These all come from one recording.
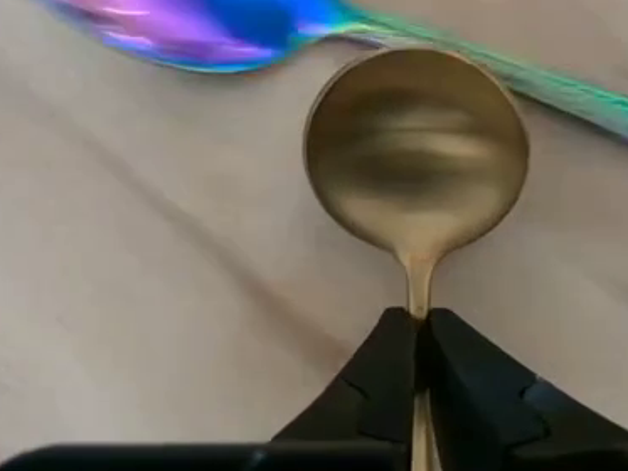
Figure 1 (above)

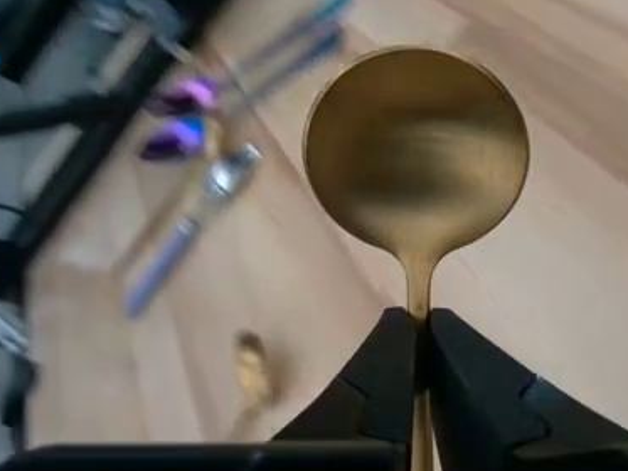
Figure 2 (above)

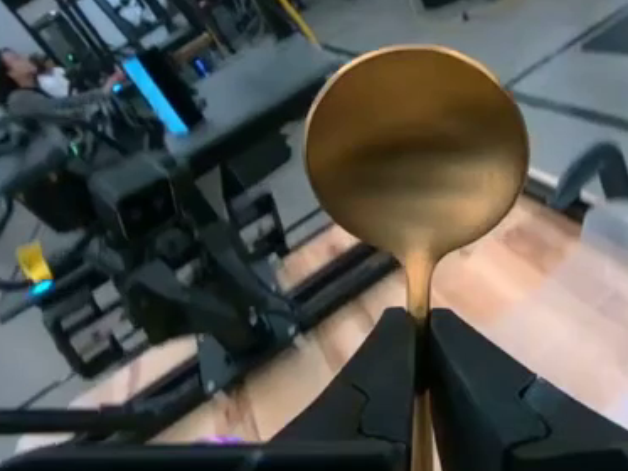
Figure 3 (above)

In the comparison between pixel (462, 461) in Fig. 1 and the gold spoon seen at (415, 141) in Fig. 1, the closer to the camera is pixel (462, 461) in Fig. 1.
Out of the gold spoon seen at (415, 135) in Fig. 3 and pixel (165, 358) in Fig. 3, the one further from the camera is pixel (165, 358) in Fig. 3.
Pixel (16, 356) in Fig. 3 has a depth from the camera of 305 centimeters.
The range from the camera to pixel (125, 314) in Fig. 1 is 13 centimeters.
